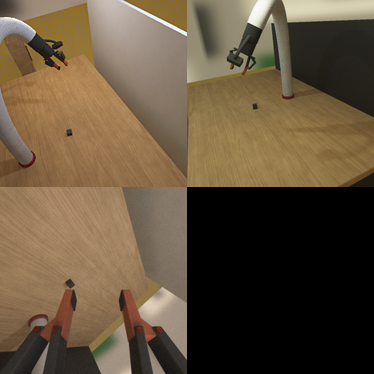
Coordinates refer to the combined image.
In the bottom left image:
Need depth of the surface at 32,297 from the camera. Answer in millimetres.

453 mm.

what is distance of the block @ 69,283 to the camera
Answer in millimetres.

472 mm.

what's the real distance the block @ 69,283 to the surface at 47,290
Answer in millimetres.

106 mm.

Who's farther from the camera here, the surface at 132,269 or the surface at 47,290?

The surface at 132,269.

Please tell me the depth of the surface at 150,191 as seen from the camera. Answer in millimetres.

398 mm.

